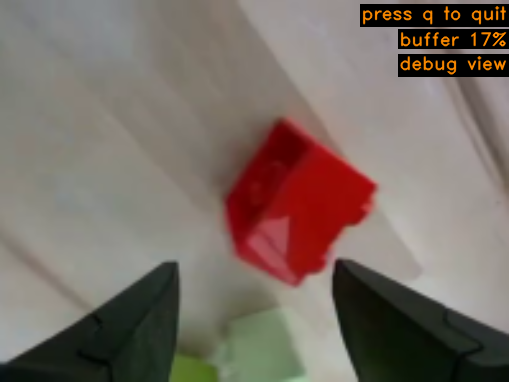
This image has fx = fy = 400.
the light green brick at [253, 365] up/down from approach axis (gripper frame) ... 2.8 cm down
